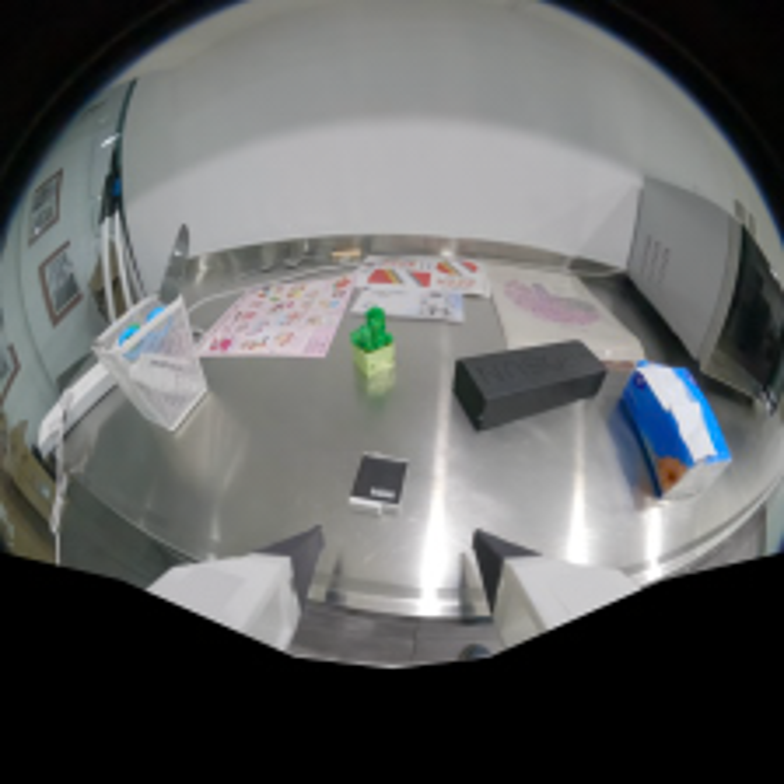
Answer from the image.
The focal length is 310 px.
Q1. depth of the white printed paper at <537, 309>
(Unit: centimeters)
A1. ~40.4 cm

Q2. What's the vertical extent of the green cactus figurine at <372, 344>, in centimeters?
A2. ~5.7 cm

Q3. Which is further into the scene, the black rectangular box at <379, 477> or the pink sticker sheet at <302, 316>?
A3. the pink sticker sheet

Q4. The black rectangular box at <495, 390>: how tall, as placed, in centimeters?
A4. ~3.7 cm

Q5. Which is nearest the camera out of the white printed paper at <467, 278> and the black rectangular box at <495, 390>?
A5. the black rectangular box

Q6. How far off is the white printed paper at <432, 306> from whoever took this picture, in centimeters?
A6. ~40.4 cm

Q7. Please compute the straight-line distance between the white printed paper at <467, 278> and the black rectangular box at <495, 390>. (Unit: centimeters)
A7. ~31.0 cm

